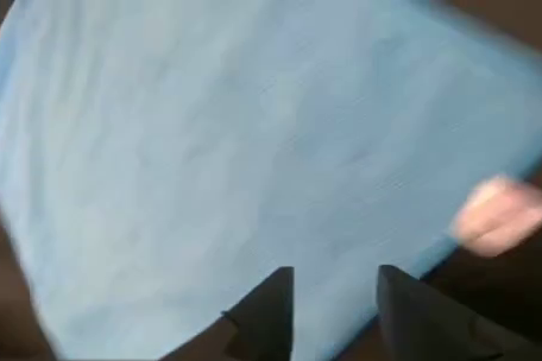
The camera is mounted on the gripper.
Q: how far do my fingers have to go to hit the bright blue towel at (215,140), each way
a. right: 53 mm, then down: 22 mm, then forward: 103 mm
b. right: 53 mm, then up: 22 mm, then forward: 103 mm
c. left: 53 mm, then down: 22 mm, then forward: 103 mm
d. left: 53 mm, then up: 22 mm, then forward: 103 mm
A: d
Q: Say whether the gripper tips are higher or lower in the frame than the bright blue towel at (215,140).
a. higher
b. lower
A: b
